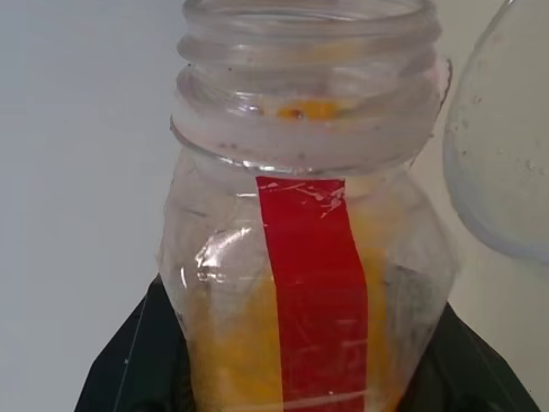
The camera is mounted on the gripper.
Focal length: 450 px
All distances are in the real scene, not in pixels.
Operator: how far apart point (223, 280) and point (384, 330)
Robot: Approx. 2 cm
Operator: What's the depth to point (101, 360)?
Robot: Approx. 6 cm
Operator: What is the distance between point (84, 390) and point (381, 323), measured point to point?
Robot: Approx. 4 cm
